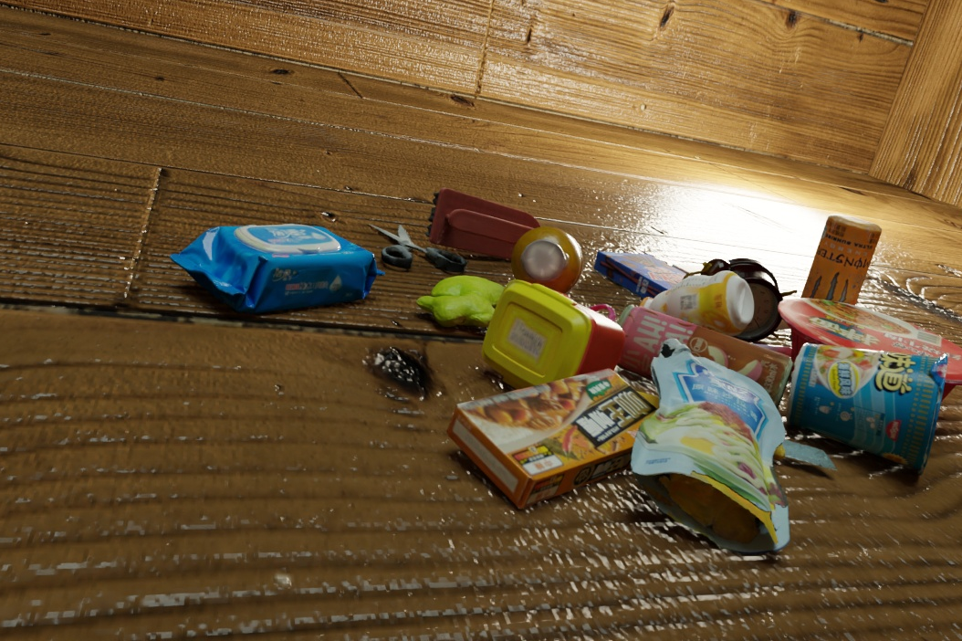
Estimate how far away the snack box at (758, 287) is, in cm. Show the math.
Edge pixels: (710, 260), (774, 331)
Real size across the view: about 11.5 cm
Size in pixels = sqrt((774 - 710)^2 + (331 - 260)^2) = 96 px
Focal length: about 840 px
Depth = focal length * real size / size in pixels = 840 * 11.5 / 96 = 100.6 cm
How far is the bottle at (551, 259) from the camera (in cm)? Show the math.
Edge pixels: (513, 246), (582, 269)
Real size across the view: about 6.9 cm
Size in pixels = sqrt((582 - 513)^2 + (269 - 246)^2) = 73 px
Depth = focal length * real size / size in pixels = 840 * 6.9 / 73 = 79.4 cm
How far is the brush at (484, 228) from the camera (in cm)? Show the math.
Edge pixels: (434, 198), (539, 226)
Real size across the view: about 12.4 cm
Size in pixels = sqrt((539 - 434)^2 + (226 - 198)^2) = 109 px
Depth = focal length * real size / size in pixels = 840 * 12.4 / 109 = 95.6 cm
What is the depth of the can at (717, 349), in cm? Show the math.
Edge pixels: (618, 320), (789, 376)
Real size across the view: about 15.3 cm
Size in pixels = sqrt((789 - 618)^2 + (376 - 320)^2) = 180 px
Depth = focal length * real size / size in pixels = 840 * 15.3 / 180 = 71.4 cm
